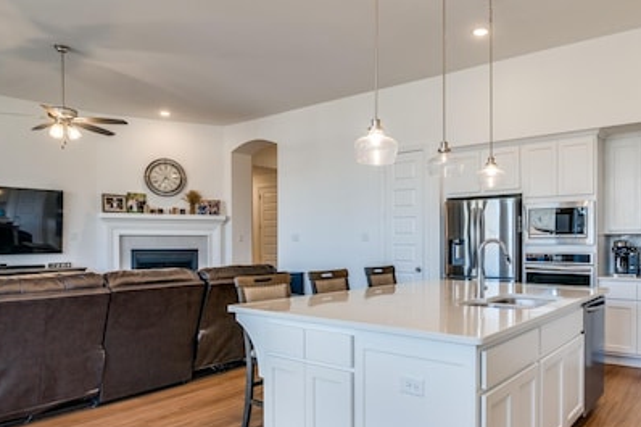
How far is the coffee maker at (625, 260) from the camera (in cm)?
482.4
